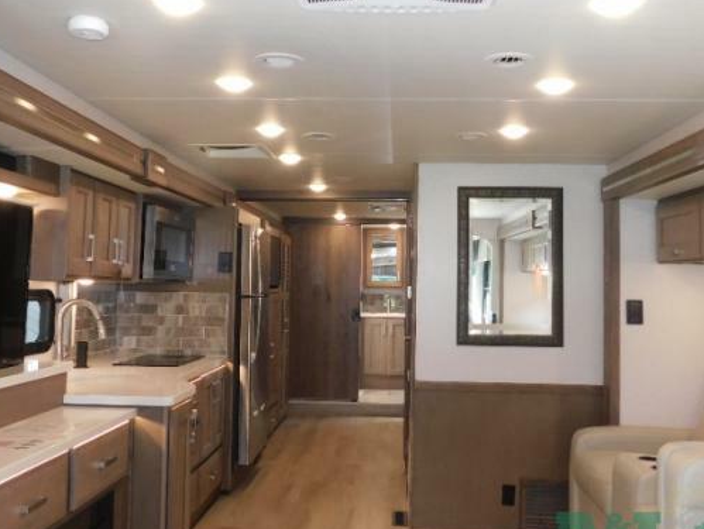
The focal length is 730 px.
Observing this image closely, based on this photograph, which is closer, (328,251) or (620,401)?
(620,401)

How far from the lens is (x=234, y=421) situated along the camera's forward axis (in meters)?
5.15

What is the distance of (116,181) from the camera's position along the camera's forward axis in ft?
12.0

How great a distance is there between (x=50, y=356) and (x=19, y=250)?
122 centimetres

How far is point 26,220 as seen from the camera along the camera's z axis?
2.85 m

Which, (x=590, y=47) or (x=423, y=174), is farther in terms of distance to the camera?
(x=423, y=174)

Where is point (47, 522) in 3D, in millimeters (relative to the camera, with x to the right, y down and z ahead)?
(-948, 800, 2312)

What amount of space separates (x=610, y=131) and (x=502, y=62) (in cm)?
127

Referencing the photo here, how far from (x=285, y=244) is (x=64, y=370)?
3998mm

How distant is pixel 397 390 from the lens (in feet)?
27.6

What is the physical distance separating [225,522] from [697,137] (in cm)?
327

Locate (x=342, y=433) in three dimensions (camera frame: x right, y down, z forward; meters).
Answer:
(-0.09, 1.56, 6.86)

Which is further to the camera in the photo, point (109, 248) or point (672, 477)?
point (109, 248)

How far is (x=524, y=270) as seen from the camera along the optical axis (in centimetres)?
439

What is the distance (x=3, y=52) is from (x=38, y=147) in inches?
20.7

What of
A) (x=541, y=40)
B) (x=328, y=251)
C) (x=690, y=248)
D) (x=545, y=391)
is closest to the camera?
(x=541, y=40)

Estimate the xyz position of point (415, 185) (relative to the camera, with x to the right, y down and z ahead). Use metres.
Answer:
(0.40, -0.50, 4.59)

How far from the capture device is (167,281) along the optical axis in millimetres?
4678

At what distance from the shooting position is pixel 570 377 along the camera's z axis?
4.35m

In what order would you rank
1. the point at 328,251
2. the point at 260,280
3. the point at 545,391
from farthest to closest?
the point at 328,251
the point at 260,280
the point at 545,391

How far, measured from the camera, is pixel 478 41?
215 centimetres

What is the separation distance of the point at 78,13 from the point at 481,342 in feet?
10.1

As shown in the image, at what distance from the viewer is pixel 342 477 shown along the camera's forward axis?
17.7ft
